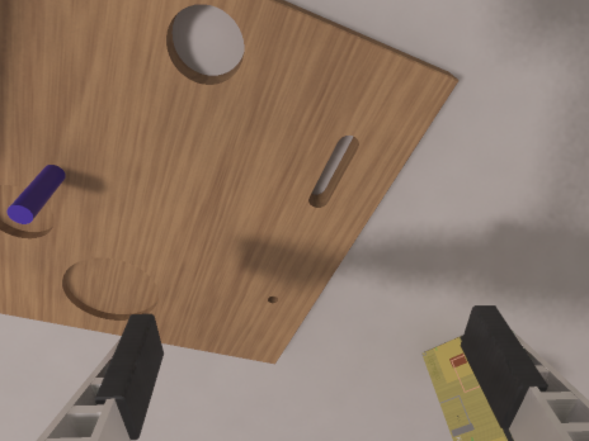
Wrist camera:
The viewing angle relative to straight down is 38°.
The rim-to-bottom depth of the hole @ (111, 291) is 0.4 centimeters.
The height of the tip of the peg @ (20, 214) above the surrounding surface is 2.6 centimeters.
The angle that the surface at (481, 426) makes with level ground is 90°.
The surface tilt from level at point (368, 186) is 0°.
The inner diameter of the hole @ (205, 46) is 2.5 centimeters.
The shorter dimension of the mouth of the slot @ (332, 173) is 0.9 centimeters.
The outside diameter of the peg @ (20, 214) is 0.8 centimeters.
